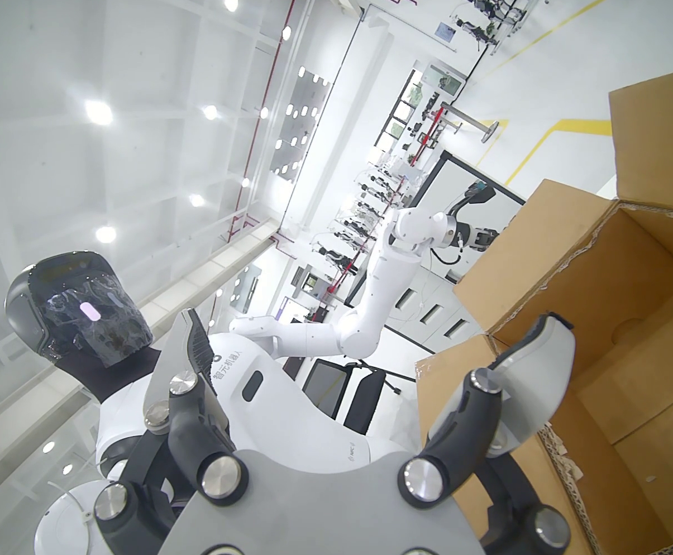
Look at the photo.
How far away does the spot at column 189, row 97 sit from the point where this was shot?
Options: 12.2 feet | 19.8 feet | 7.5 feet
12.2 feet
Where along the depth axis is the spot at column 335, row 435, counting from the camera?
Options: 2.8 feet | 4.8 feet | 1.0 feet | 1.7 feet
1.7 feet
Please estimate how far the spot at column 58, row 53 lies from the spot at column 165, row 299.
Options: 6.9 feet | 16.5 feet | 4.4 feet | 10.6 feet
10.6 feet
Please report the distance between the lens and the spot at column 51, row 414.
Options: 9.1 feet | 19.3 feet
9.1 feet
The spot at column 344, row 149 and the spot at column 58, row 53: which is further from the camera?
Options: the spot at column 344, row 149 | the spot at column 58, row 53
the spot at column 344, row 149
